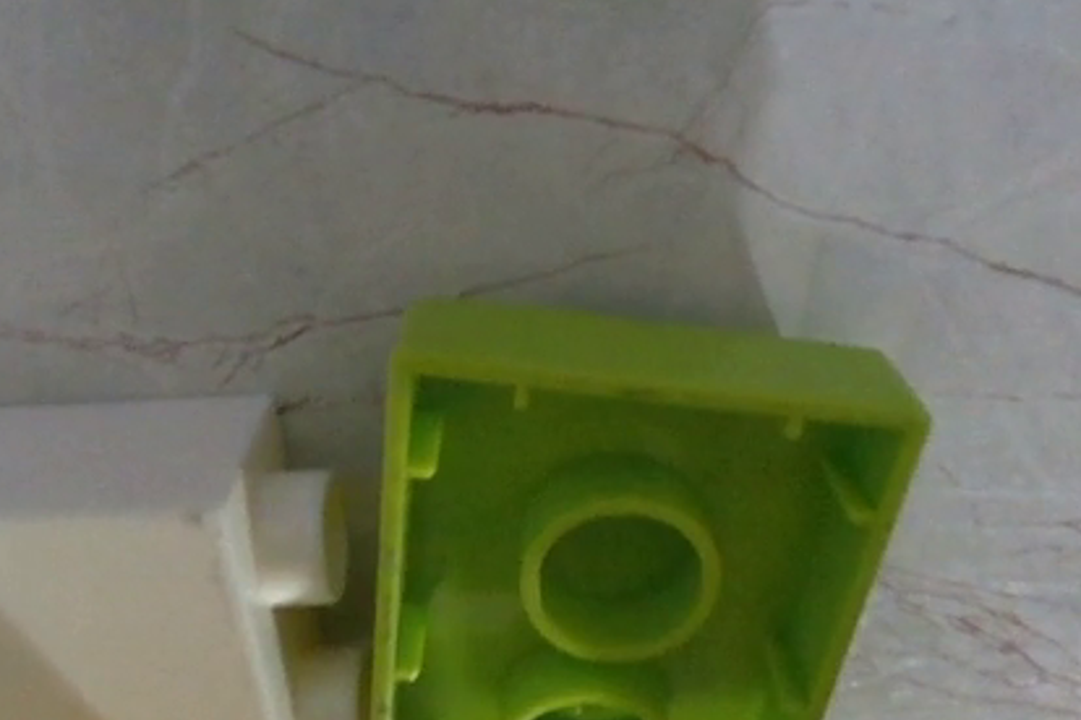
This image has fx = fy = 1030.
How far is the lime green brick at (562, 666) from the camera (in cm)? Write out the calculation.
Physical span ~ 3.1 cm
Edges: (376, 651), (829, 689)
Span in the image = sqrt((829 - 376)**2 + (689 - 651)**2) = 455 px
Depth = focal length * physical span / span in the image = 1030 * 3.1 / 455 = 7.0 cm
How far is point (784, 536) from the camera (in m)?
0.070
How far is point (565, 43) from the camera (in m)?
0.062
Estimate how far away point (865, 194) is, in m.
0.067
